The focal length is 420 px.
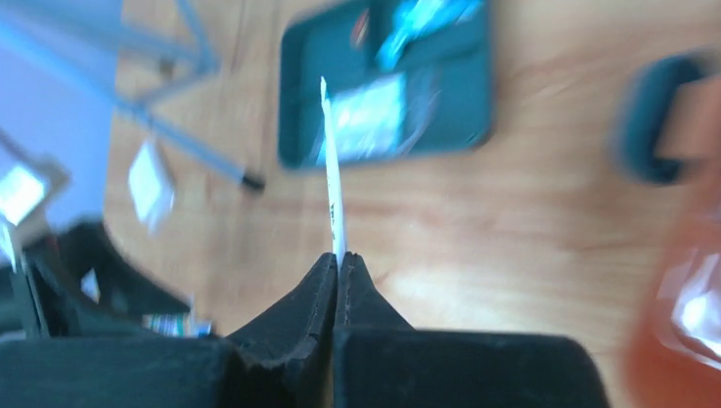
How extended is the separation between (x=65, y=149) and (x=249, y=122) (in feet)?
1.526

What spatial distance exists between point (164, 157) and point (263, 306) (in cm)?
30.0

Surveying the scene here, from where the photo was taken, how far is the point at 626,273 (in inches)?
10.30

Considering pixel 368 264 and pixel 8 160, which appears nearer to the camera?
pixel 368 264

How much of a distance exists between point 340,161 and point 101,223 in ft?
0.730

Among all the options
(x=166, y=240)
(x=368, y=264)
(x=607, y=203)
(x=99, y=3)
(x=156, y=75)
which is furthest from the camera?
(x=99, y=3)

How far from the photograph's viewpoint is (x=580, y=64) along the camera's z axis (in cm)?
28.9

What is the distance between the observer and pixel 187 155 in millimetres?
577

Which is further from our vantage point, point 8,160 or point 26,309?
point 8,160

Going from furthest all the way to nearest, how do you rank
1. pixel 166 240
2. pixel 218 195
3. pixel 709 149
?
pixel 166 240, pixel 218 195, pixel 709 149

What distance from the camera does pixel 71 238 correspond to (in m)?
0.335

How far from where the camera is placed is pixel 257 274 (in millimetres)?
467

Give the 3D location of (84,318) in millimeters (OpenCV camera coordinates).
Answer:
(-201, 83, 297)

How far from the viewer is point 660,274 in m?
0.251

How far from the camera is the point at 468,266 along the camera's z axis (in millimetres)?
323

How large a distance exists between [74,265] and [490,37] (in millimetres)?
369

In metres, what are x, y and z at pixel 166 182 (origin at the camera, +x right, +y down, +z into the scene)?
(-0.272, -0.030, 0.584)

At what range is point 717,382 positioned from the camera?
9.08 inches

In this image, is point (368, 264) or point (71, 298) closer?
point (71, 298)

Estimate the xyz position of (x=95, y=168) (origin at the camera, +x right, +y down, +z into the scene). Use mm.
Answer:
(-502, -66, 781)

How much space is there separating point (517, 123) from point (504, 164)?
0.031 meters

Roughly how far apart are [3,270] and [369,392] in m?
0.384

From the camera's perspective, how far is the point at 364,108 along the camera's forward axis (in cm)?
38.9
